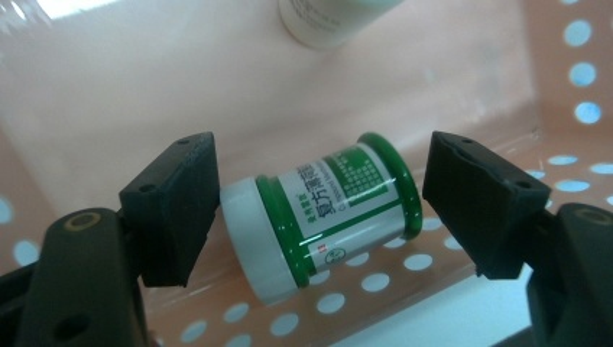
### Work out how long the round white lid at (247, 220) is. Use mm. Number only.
37

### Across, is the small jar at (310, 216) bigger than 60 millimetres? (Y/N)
N

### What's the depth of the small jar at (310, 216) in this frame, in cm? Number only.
9.0

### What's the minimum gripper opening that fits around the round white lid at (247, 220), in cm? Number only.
1.2

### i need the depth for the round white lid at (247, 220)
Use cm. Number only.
8.9

